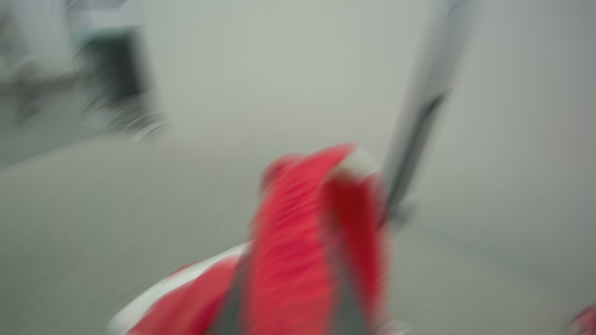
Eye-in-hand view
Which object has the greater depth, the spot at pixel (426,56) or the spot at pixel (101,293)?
the spot at pixel (426,56)
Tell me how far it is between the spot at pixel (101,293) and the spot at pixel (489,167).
24.1 inches
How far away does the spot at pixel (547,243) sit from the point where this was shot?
16.8 inches
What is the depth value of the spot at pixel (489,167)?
17.1 inches
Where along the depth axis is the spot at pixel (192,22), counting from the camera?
26.5 inches
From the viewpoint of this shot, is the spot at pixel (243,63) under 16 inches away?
nope
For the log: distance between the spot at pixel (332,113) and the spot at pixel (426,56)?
8.8 inches
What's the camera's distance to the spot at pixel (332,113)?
22.0 inches
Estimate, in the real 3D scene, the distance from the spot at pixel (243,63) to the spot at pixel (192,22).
8.7 inches
